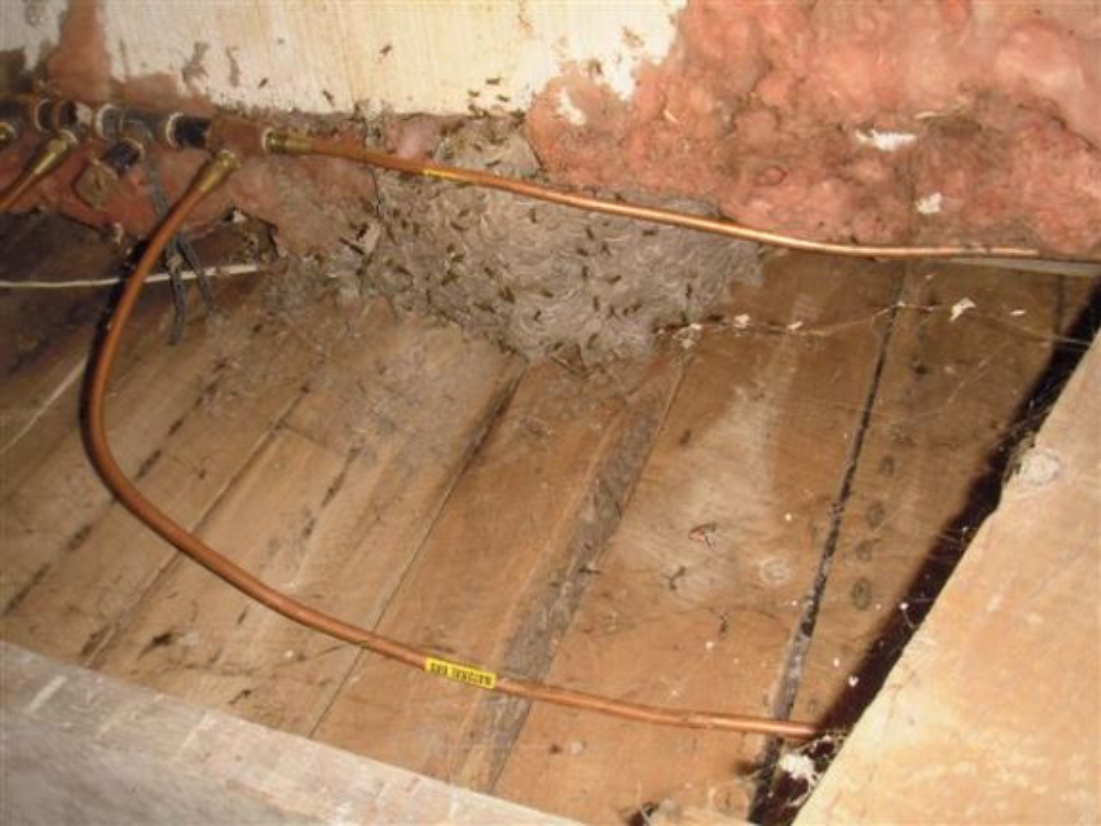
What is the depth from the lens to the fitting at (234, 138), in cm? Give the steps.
Edge pixels: (207, 136), (267, 150)
True size across the line of sight ~ 5.6 cm
Size in pixels = sqrt((267 - 207)**2 + (150 - 136)**2) = 62 px
Focal length ~ 1210 px
Distance from the camera = focal length * true size / size in pixels = 1210 * 5.6 / 62 = 109.3 cm
